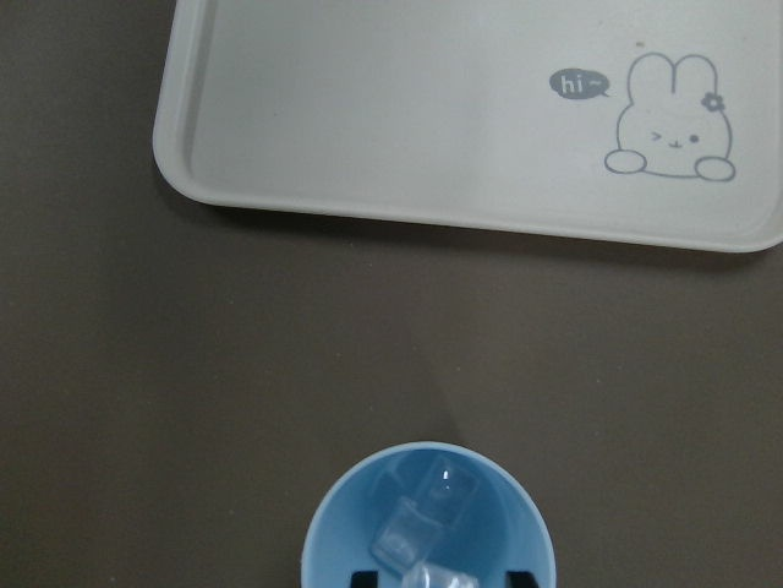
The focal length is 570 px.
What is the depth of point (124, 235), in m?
0.283
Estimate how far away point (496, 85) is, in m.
0.280
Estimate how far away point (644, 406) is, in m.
0.253
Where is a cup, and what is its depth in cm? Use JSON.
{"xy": [355, 513], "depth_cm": 22.4}
